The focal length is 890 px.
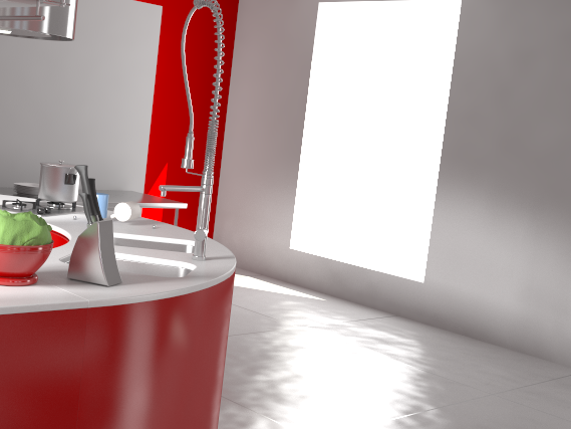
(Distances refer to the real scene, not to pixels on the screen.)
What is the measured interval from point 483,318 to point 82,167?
4.44 metres

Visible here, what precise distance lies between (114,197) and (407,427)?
3123 mm

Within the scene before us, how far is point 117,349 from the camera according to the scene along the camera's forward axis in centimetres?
240

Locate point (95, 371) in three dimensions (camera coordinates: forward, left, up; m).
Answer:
(2.35, 0.51, -0.42)

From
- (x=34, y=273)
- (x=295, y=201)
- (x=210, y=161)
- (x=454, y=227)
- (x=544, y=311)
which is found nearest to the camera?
(x=34, y=273)

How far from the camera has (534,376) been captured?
562cm

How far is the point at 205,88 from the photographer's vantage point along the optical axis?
26.4 ft

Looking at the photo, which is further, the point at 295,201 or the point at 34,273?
the point at 295,201

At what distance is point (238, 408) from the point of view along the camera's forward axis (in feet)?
14.1

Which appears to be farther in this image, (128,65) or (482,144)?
(128,65)

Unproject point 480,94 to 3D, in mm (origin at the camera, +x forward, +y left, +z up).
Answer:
(6431, -1382, 852)

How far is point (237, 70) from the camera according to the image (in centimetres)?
819

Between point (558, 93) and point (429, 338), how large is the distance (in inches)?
73.6

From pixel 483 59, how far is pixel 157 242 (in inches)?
144

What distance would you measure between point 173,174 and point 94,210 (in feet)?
17.9

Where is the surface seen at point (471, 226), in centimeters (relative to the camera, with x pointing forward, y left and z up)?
(648, -133, -9)

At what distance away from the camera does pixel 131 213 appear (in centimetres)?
370

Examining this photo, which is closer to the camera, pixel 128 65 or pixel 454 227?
pixel 454 227

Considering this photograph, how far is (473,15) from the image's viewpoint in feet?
21.2

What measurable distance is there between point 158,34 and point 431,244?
2762 mm

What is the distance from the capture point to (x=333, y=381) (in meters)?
4.96

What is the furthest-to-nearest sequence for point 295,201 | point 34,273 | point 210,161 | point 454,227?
point 295,201
point 454,227
point 210,161
point 34,273

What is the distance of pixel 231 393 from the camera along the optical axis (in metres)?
4.51
